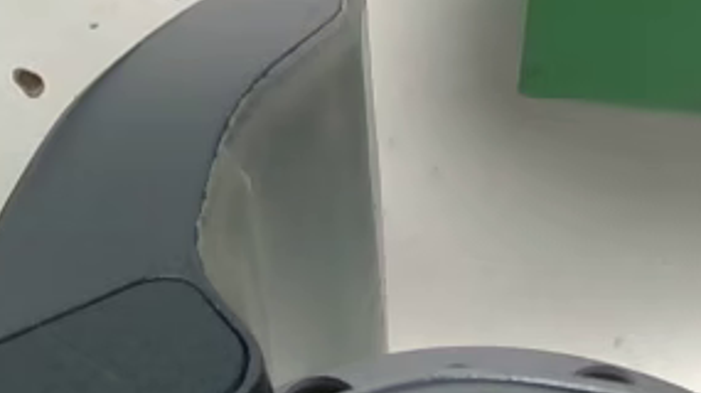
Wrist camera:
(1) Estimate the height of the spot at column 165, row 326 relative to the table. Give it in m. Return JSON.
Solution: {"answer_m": 0.148}
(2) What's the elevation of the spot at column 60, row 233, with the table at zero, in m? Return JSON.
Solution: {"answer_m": 0.140}
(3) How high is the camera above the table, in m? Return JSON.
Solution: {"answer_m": 0.189}
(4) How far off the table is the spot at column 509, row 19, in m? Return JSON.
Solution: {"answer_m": 0.000}
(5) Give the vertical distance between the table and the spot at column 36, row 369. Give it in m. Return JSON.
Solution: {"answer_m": 0.153}
